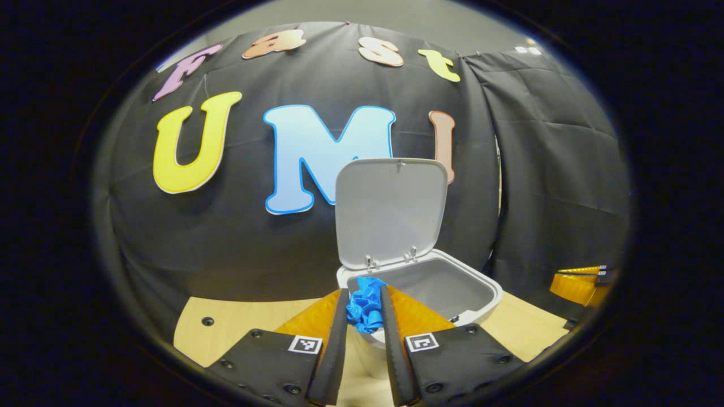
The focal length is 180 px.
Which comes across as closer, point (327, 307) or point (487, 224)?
point (327, 307)

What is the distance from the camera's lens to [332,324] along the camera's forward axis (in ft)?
0.260

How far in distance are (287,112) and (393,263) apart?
48.6 cm

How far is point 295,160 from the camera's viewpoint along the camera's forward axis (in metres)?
0.428

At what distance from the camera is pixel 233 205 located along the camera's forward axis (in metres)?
0.400

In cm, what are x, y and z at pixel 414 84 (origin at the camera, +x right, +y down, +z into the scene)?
(17.3, -47.3, 45.1)

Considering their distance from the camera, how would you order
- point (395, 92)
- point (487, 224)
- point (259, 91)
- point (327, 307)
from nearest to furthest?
1. point (327, 307)
2. point (259, 91)
3. point (395, 92)
4. point (487, 224)

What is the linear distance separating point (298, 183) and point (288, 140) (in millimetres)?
133

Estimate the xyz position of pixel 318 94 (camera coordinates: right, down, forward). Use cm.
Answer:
(-12.5, -37.1, 40.8)

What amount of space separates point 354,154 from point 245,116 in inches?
13.37

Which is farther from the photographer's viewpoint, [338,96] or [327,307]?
[338,96]

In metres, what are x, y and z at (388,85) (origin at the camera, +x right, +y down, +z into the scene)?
(0.084, -0.459, 0.456)

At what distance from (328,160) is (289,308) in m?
0.561

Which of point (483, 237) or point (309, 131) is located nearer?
point (309, 131)

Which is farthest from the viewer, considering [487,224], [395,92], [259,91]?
[487,224]

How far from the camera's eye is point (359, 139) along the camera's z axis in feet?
1.551

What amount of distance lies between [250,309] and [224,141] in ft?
2.022

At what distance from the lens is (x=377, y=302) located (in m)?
0.114

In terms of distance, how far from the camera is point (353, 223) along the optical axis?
0.914 feet

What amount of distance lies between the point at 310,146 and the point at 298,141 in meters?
0.036

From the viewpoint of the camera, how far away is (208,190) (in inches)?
14.06

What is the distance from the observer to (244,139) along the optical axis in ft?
1.219

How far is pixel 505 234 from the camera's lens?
60.1cm
